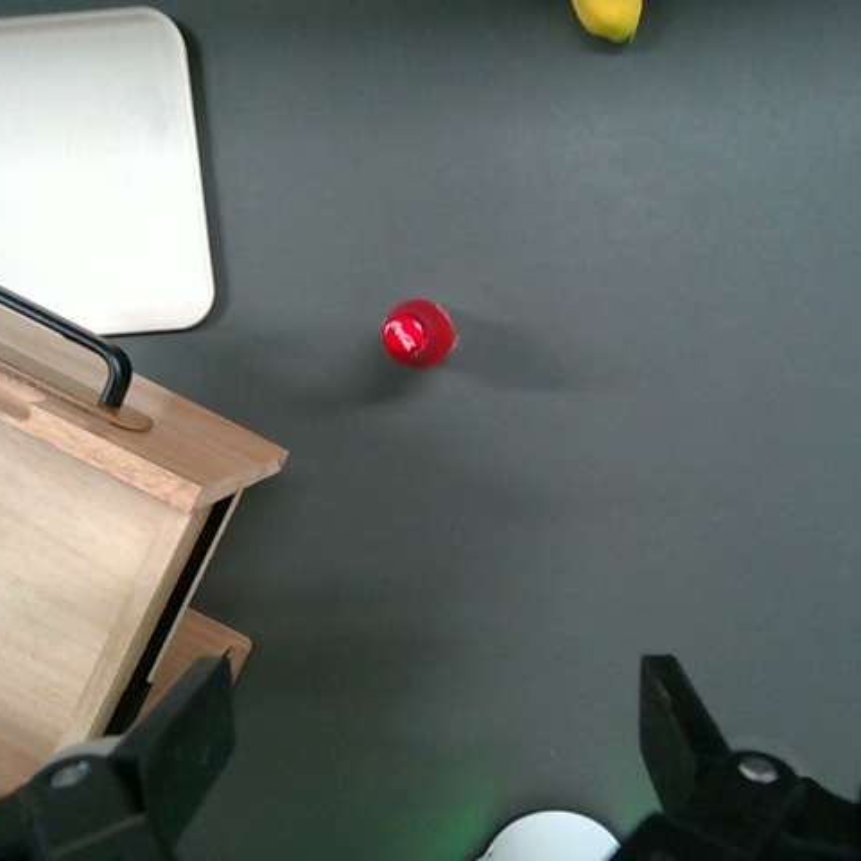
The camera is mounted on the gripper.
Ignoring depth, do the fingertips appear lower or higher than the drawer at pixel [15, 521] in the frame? lower
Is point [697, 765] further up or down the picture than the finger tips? down
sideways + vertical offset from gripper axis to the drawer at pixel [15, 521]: left 260 mm, then down 31 mm
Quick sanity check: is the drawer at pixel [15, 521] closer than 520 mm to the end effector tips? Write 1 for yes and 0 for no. 1
